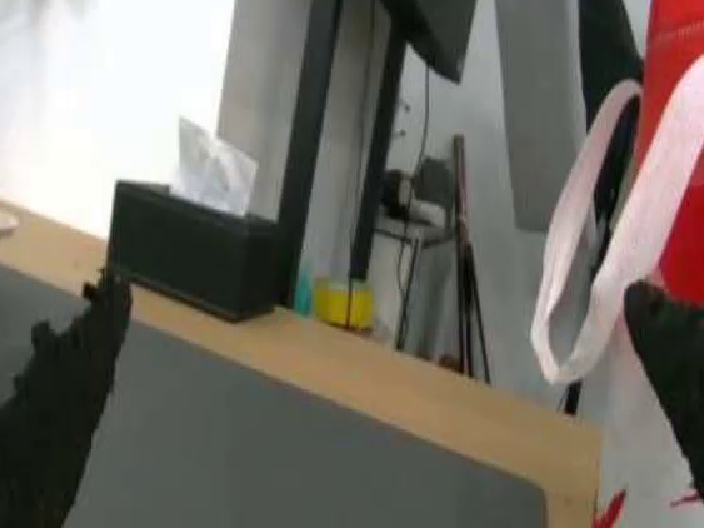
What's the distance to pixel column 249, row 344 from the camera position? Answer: It's 69.5 cm away.
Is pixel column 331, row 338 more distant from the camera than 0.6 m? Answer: Yes.
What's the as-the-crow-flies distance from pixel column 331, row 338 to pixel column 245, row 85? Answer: The distance is about 36.7 cm.
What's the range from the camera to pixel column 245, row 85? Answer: That's 98.2 cm.
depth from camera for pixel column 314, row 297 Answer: 114.4 cm or so.
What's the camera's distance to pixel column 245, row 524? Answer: Depth: 38.5 cm.
